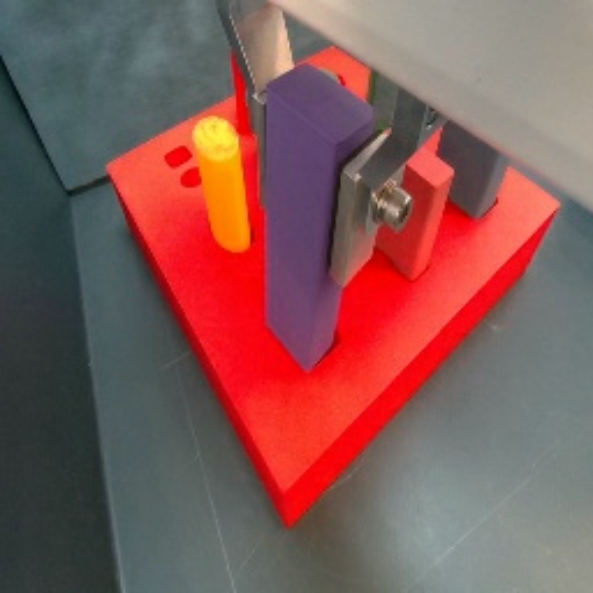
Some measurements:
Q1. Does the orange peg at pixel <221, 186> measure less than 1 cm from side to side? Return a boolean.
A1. false

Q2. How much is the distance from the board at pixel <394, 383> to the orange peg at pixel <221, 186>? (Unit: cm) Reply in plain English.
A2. A string stretched from the board at pixel <394, 383> to the orange peg at pixel <221, 186> would measure 12 cm.

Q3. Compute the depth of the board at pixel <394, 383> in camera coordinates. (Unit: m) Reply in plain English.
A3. The board at pixel <394, 383> appears at a camera distance of 0.19 m.

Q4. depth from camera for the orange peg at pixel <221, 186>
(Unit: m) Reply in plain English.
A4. Seen from the camera, the orange peg at pixel <221, 186> lies at a depth of 0.20 m.

